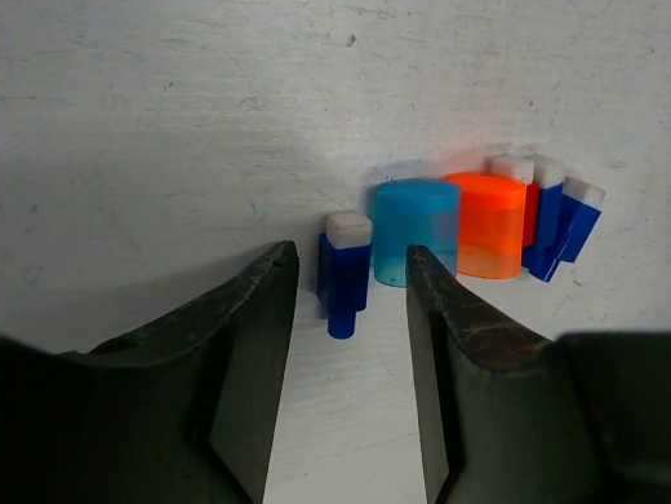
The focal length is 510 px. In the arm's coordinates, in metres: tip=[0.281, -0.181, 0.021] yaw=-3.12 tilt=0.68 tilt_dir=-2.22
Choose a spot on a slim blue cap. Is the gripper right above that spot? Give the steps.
Slim blue cap: at (346, 278)
Going straight down, the gripper lands at: (348, 255)
Error right in the picture ≈ -0.002 m
Error up in the picture ≈ -0.007 m
Picture right, in the arm's axes = (cos(yaw), sin(yaw)) = (cos(-3.12), sin(-3.12)) = (-1.000, -0.022)
Picture up, in the arm's axes = (-sin(yaw), cos(yaw)) = (0.022, -1.000)
Move = error right * picture right + error up * picture up = -0.002 * (-1.000, -0.022) + (-0.007) * (0.022, -1.000) = (0.002, 0.007) m
New position = tip + move = (0.281, -0.181) + (0.002, 0.007) = (0.283, -0.174) m
Distance to move = sqrt(0.002^2 + 0.007^2) = 0.007 m
Lined up (within 0.02 m)? 0.007 < 0.02, so yes
